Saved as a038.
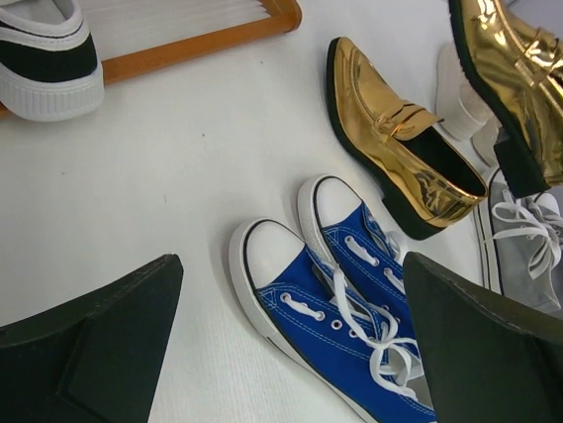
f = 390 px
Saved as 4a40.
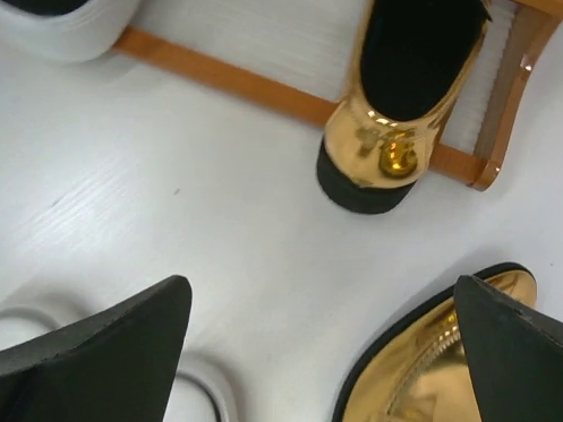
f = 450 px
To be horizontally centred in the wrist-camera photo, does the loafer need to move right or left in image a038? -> left
